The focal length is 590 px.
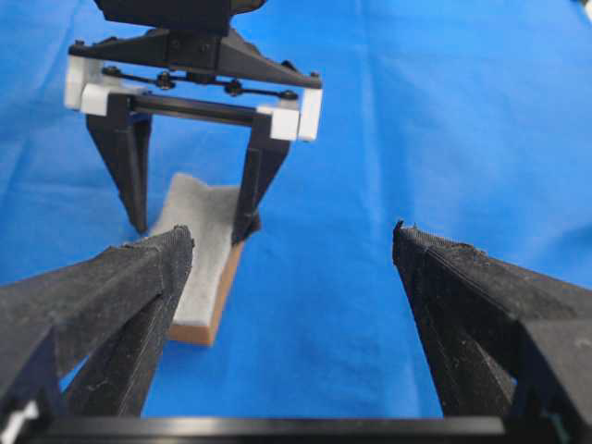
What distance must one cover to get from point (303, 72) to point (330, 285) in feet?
0.66

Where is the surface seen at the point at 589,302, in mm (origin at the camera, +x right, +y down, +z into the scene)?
(51, 14, 99)

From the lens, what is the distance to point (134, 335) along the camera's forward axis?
0.14m

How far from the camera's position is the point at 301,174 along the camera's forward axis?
16.93 inches

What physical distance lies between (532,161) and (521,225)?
6.5 centimetres

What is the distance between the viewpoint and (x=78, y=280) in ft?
0.37

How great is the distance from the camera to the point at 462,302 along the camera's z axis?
0.375 ft

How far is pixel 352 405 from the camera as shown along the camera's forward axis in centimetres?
33.4

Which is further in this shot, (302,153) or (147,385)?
(302,153)

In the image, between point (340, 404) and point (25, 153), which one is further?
point (25, 153)

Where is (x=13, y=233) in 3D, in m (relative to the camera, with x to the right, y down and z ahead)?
(-0.180, 0.010, 0.388)

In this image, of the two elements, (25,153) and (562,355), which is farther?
(25,153)

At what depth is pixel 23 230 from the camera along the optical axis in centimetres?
39.0

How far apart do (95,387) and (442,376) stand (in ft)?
0.25

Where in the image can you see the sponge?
[199,251]

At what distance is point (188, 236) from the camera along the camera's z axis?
162 millimetres

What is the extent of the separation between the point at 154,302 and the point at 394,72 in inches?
15.94

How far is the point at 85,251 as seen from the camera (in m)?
0.38
